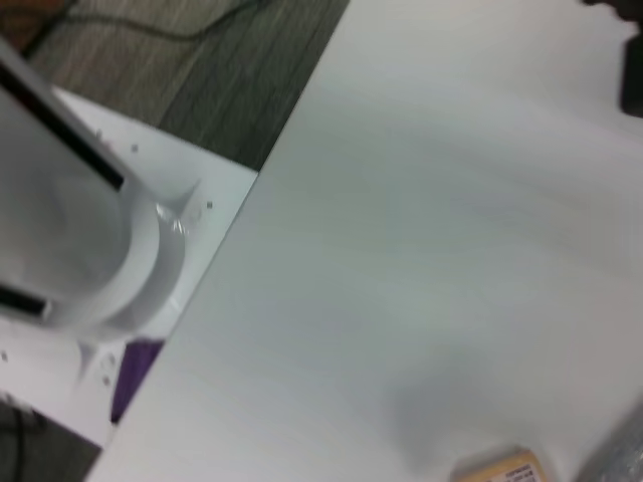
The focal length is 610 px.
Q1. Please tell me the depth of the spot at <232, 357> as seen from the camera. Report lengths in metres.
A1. Around 0.241 m.

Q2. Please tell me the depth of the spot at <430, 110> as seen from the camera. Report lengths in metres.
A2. Roughly 0.266 m.

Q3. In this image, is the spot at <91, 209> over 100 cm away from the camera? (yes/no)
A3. No.

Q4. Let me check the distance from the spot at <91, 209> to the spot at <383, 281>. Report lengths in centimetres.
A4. About 44.4 cm apart.

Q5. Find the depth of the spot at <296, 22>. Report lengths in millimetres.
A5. Maybe 1196 mm.

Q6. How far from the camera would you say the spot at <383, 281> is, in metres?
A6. Roughly 0.246 m.

